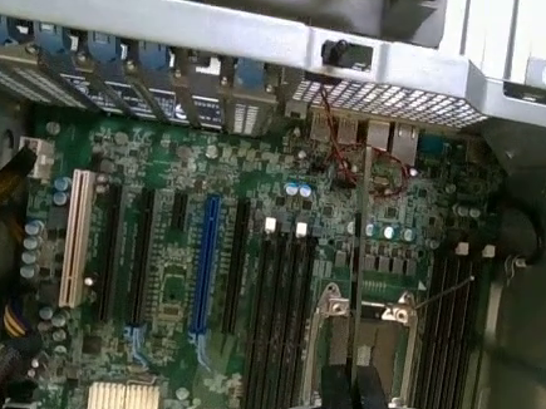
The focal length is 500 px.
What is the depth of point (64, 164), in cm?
32.3
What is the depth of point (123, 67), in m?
0.218
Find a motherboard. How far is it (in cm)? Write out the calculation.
Location: (187, 269)
Opposite edges: (24, 283), (473, 303)
Size in pixels = sqrt((473 - 24)^2 + (303 - 283)^2) = 449 px
True size: about 31.5 cm
Distance from the camera = focal length * true size / size in pixels = 500 * 31.5 / 449 = 35.1 cm
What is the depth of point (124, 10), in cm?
17.8
